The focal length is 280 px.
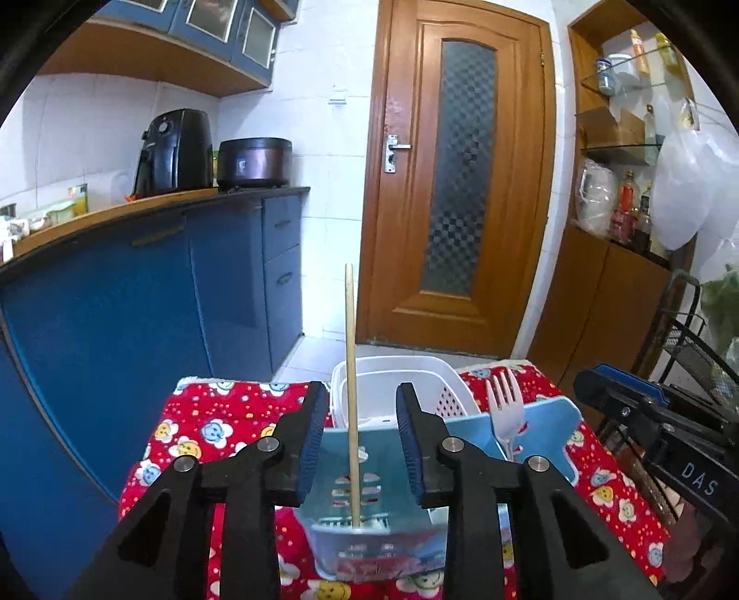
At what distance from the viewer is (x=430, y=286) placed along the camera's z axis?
4.443ft

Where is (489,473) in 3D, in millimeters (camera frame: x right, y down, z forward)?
(34, 43, 64)

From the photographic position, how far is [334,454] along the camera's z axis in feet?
0.495

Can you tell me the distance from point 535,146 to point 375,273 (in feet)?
3.304

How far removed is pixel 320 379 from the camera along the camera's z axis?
49.07 inches

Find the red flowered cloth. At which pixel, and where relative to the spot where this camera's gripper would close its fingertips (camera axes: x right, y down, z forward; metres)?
[208, 429], offset (-0.181, 0.098, 0.149)

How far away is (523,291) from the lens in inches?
49.95

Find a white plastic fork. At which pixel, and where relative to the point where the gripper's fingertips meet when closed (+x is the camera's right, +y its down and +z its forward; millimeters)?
(506, 411), offset (92, 26, 29)

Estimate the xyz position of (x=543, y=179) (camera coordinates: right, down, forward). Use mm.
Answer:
(838, -638, 1020)

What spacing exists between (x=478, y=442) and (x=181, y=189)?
887mm

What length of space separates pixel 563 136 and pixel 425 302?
112.3 centimetres

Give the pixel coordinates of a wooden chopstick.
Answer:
[352, 393]

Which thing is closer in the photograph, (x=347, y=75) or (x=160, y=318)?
(x=160, y=318)

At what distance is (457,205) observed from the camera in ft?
3.829

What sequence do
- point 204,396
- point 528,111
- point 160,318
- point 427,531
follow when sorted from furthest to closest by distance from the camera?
point 528,111 → point 160,318 → point 204,396 → point 427,531

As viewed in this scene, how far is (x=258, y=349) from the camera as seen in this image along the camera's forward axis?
1016 mm

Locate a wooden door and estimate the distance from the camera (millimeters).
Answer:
(462, 185), 1122 millimeters

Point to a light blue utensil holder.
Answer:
(370,489)

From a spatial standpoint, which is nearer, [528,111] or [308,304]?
[528,111]

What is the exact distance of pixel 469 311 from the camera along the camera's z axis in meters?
1.371

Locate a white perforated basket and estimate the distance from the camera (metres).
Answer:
[444, 383], 0.297 metres

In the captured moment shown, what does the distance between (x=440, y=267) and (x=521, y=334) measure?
0.585 metres

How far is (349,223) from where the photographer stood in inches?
50.08
